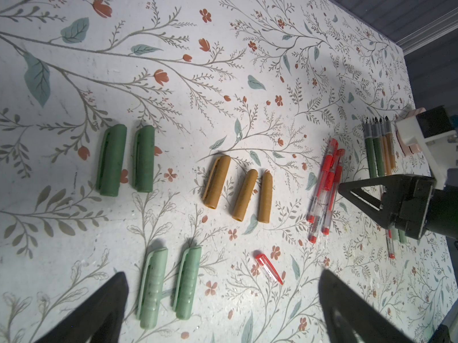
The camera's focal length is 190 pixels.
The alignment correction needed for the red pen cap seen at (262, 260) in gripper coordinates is 4.9 centimeters right and 10.2 centimeters down.
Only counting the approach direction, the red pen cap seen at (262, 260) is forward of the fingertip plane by 9.6 centimeters.
